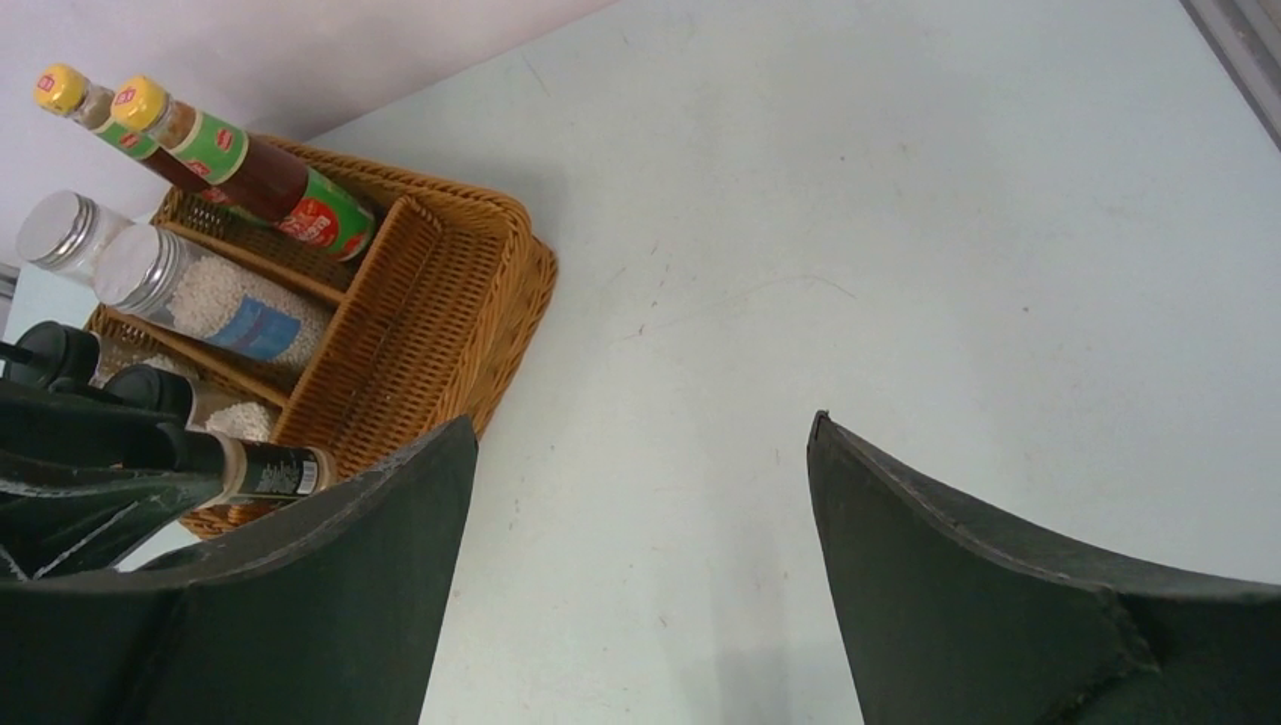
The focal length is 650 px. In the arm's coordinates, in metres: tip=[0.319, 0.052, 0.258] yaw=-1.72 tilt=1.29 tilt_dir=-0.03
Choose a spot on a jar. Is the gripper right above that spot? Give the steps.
Jar: at (162, 280)
Going straight down, the gripper lands at: (799, 542)
Offset right in the picture ≈ -0.354 m
Offset up in the picture ≈ 0.154 m
Picture right, in the arm's axes = (cos(yaw), sin(yaw)) = (cos(-1.72), sin(-1.72)) = (-0.149, -0.989)
Picture up, in the arm's axes = (-sin(yaw), cos(yaw)) = (0.989, -0.149)
Move = offset right × picture right + offset up × picture up = -0.354 × (-0.149, -0.989) + 0.154 × (0.989, -0.149) = (0.205, 0.327) m
Goal = tip + move = (0.319, 0.052) + (0.205, 0.327) = (0.524, 0.379) m
Distance to move = √(0.205² + 0.327²) = 0.386 m
Lined up (within 0.02 m)? 0.386 ≥ 0.02, so no
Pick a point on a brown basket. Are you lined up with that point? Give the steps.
Brown basket: at (441, 301)
Going straight down, the gripper lands at: (799, 542)
Offset right in the picture ≈ -0.257 m
Offset up in the picture ≈ 0.189 m
Picture right, in the arm's axes = (cos(yaw), sin(yaw)) = (cos(-1.72), sin(-1.72)) = (-0.149, -0.989)
Picture up, in the arm's axes = (-sin(yaw), cos(yaw)) = (0.989, -0.149)
Move = offset right × picture right + offset up × picture up = -0.257 × (-0.149, -0.989) + 0.189 × (0.989, -0.149) = (0.225, 0.226) m
Goal = tip + move = (0.319, 0.052) + (0.225, 0.226) = (0.544, 0.278) m
Distance to move = √(0.225² + 0.226²) = 0.319 m
Lined up (within 0.02 m)? 0.319 ≥ 0.02, so no
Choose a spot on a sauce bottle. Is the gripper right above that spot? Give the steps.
Sauce bottle: at (265, 177)
Going straight down, the gripper lands at: (799, 542)
Offset right in the picture ≈ -0.326 m
Offset up in the picture ≈ 0.242 m
Picture right, in the arm's axes = (cos(yaw), sin(yaw)) = (cos(-1.72), sin(-1.72)) = (-0.149, -0.989)
Picture up, in the arm's axes = (-sin(yaw), cos(yaw)) = (0.989, -0.149)
Move = offset right × picture right + offset up × picture up = -0.326 × (-0.149, -0.989) + 0.242 × (0.989, -0.149) = (0.288, 0.286) m
Goal = tip + move = (0.319, 0.052) + (0.288, 0.286) = (0.607, 0.338) m
Distance to move = √(0.288² + 0.286²) = 0.406 m
Lined up (within 0.02 m)? 0.406 ≥ 0.02, so no
